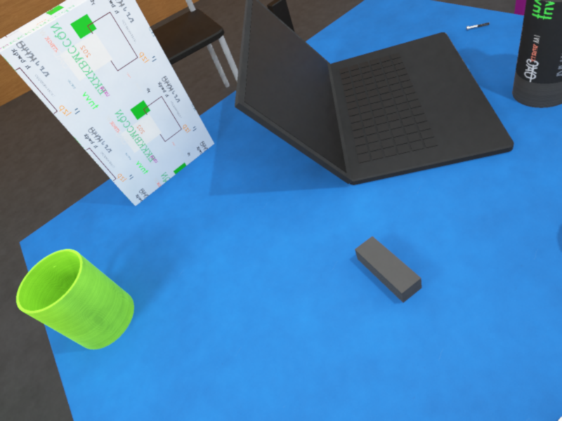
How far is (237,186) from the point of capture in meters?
0.647

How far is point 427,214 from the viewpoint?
0.507 m

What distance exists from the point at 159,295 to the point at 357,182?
0.320 m

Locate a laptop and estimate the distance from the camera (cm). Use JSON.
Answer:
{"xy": [365, 102], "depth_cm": 66.7}

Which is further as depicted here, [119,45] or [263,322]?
[119,45]

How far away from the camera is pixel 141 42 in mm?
580

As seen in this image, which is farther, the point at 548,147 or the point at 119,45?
the point at 119,45

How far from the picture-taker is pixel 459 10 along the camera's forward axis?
2.576 feet

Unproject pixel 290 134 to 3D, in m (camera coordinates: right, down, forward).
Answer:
(0.012, -0.098, 0.512)

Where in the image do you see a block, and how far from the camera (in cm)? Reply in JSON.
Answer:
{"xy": [388, 269], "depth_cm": 44.9}

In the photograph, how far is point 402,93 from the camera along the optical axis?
2.144ft

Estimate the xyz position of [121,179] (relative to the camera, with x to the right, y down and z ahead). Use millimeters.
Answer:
(-262, -51, 655)

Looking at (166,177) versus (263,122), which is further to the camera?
(166,177)

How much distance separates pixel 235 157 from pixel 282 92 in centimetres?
17.7

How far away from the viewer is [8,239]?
205.0 cm

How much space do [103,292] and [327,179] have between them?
1.124 feet

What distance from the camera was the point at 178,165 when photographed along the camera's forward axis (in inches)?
28.09

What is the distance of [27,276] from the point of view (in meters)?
0.490

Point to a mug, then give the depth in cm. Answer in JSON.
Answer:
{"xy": [82, 306], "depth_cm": 47.0}

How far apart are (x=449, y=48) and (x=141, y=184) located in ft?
1.915
